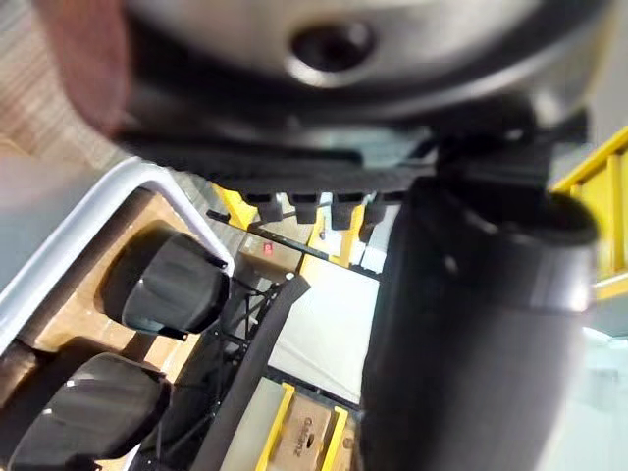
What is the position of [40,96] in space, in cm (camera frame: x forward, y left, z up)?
(69.7, 70.0, 37.9)

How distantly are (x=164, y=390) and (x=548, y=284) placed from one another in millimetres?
650

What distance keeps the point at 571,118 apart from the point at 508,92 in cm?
1.2

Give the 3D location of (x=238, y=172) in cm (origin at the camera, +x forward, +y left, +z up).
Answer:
(6.3, 1.9, 1.7)

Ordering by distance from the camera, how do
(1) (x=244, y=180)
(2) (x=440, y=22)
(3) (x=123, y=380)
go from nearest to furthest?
1. (2) (x=440, y=22)
2. (1) (x=244, y=180)
3. (3) (x=123, y=380)

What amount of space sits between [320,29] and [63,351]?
0.445m

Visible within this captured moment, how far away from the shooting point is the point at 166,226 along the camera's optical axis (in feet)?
1.372

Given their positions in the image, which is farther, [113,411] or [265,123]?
[113,411]

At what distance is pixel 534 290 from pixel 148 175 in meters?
0.460

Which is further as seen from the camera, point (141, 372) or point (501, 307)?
point (141, 372)

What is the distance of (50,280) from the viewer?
0.310m

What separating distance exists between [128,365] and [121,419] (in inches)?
3.98

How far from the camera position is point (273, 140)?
0.166ft

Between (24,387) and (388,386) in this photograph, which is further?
(24,387)

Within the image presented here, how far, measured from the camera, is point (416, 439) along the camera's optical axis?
5.1 cm

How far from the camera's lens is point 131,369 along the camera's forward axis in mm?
435

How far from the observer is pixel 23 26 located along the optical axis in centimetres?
60.8

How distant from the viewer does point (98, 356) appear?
0.345 m

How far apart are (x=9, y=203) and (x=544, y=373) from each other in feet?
1.721

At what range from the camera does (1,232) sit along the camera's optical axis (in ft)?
1.084

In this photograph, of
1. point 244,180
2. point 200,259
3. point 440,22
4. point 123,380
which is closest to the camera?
point 440,22

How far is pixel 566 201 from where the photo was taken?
0.047 metres

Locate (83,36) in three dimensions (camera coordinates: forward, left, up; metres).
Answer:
(0.039, 0.034, 0.030)
